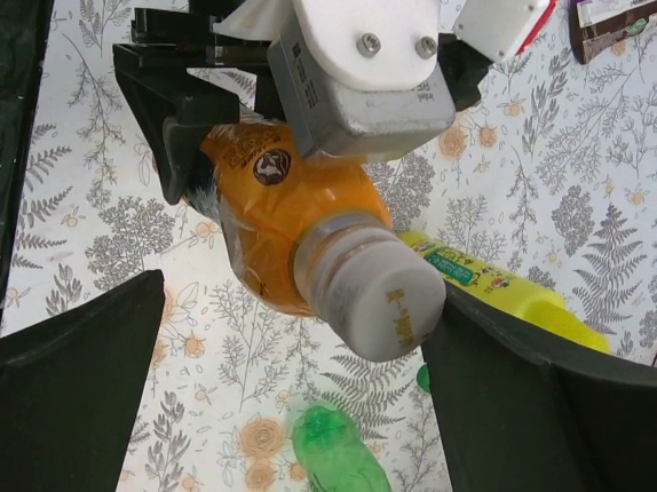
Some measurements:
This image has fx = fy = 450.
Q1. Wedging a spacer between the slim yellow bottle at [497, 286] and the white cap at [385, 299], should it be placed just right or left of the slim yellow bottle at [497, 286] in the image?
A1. left

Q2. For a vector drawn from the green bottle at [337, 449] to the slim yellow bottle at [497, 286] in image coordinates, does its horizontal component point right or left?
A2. right

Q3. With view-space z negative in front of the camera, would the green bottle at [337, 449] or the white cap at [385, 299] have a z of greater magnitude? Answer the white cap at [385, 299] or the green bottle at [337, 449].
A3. the green bottle

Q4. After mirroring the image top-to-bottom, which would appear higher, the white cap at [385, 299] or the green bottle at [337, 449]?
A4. the green bottle

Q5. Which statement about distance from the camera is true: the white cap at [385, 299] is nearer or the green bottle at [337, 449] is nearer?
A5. the white cap is nearer

